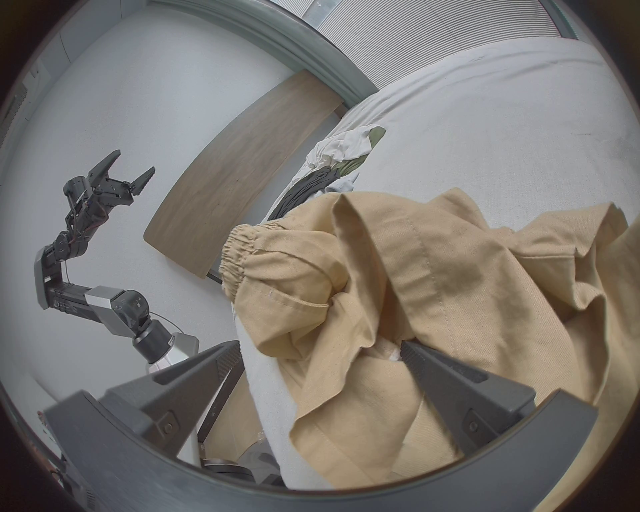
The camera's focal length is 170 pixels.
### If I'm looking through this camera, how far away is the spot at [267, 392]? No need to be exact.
0.20 metres

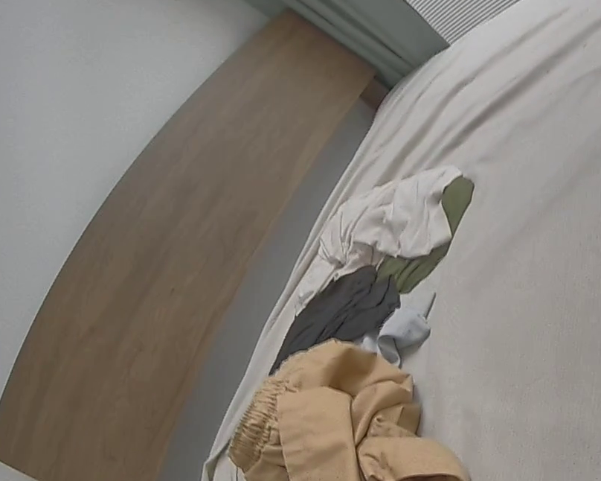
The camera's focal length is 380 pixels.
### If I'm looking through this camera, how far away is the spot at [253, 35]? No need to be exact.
1.37 metres

